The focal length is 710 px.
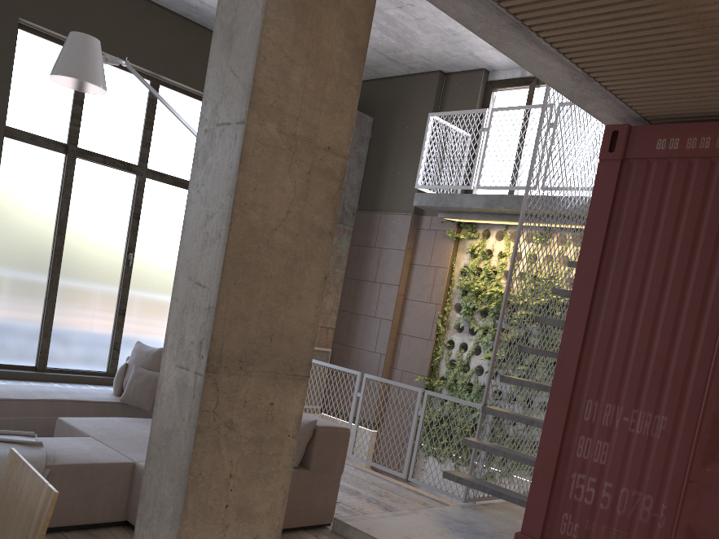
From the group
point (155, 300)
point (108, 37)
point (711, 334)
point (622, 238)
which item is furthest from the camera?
point (155, 300)

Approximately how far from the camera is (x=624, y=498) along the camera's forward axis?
4415 millimetres

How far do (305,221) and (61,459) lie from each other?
2414mm

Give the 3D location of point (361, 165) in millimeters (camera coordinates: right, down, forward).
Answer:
(41, -1532, 11129)

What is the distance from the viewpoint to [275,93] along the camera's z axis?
113 inches

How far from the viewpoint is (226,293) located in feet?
9.08

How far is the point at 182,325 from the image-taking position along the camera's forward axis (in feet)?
9.47

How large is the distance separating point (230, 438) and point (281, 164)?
1.10 m

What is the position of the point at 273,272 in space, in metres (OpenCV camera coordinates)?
(-0.35, 0.01, 2.91)

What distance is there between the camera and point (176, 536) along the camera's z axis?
2696 mm

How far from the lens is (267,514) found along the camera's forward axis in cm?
298

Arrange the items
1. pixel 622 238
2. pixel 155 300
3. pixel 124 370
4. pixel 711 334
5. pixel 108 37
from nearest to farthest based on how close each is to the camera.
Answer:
1. pixel 711 334
2. pixel 622 238
3. pixel 124 370
4. pixel 108 37
5. pixel 155 300

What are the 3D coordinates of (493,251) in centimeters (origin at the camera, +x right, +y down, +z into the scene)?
(175, -23, 948)

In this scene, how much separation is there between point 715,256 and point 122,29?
8.09 metres

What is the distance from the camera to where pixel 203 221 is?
9.48 feet

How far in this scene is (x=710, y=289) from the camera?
171 inches

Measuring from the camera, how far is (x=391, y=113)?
1096 cm

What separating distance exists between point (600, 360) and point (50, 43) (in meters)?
7.89

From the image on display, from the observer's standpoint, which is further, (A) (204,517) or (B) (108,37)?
(B) (108,37)

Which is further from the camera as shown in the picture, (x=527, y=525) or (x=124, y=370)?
(x=124, y=370)

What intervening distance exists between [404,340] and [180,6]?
5.30m

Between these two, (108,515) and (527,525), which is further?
(527,525)

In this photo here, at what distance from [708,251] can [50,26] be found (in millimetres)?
8040
